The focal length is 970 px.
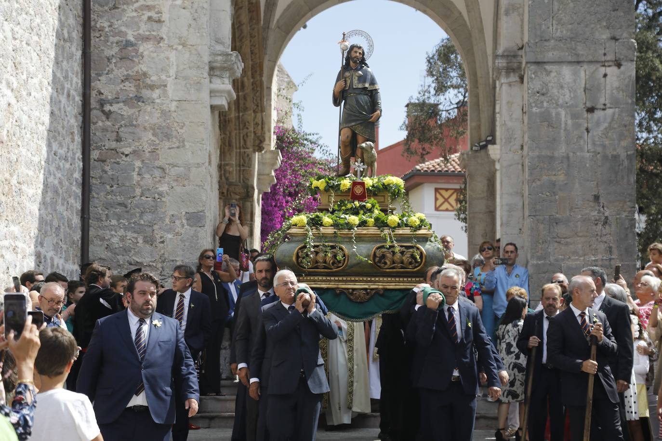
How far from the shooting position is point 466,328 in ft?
25.4

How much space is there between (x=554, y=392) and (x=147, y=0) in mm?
7297

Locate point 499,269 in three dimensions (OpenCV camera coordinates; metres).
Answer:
(2.05, 0.60, 11.82)

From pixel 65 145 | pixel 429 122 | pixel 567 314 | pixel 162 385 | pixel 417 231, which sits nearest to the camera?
pixel 162 385

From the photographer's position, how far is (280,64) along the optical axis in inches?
1484

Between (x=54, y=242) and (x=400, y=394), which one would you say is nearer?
(x=400, y=394)

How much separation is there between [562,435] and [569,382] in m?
0.71

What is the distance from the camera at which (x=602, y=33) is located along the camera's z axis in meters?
13.0

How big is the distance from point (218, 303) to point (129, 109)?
9.78 feet

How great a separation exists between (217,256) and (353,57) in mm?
3184

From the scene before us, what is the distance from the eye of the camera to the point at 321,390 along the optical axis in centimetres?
752

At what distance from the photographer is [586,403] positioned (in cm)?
786

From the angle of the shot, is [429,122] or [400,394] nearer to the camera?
[400,394]

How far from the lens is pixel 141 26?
41.1 ft

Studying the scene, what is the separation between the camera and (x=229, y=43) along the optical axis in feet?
43.0

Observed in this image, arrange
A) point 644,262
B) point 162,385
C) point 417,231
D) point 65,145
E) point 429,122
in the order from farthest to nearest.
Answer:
point 429,122
point 644,262
point 65,145
point 417,231
point 162,385

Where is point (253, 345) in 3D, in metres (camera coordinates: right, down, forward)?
(-0.62, 1.00, 7.80)

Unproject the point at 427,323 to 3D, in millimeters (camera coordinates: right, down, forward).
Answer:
(754, 807, 7602)

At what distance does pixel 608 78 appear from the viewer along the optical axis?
12.9 metres

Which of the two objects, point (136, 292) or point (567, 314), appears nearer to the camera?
point (136, 292)

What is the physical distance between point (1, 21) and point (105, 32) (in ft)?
9.59

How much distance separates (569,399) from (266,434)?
2488mm

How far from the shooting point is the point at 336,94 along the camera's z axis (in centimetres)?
1302
